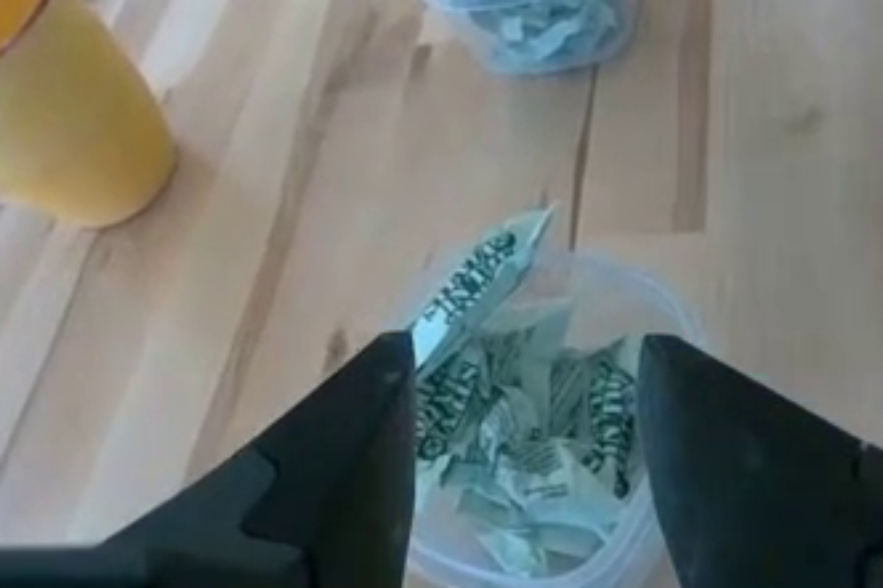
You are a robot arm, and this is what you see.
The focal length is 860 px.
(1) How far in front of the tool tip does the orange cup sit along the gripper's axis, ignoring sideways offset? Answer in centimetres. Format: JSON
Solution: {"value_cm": 22.5}
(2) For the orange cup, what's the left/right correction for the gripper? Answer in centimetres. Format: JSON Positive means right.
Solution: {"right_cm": -17.8}
